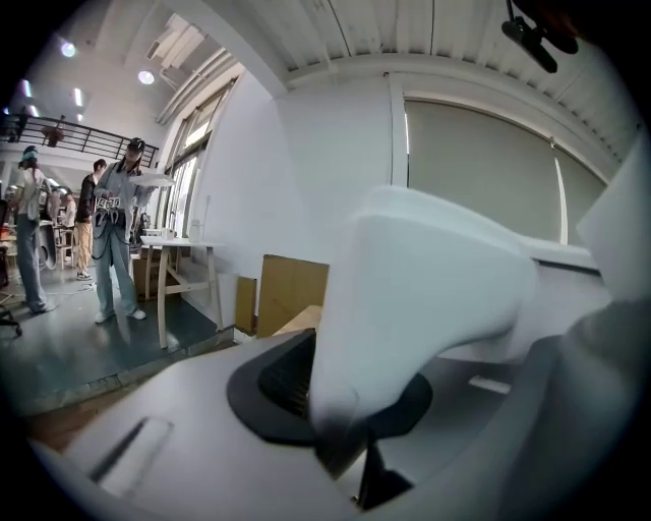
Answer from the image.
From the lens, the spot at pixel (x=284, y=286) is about 1118 mm away.
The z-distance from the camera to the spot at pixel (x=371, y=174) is 911 mm.
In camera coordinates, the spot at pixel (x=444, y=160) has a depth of 873 mm.
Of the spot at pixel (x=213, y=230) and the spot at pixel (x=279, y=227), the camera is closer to the spot at pixel (x=279, y=227).
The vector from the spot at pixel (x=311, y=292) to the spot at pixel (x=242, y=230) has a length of 862 mm.
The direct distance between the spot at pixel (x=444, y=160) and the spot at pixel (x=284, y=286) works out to 1560 mm.
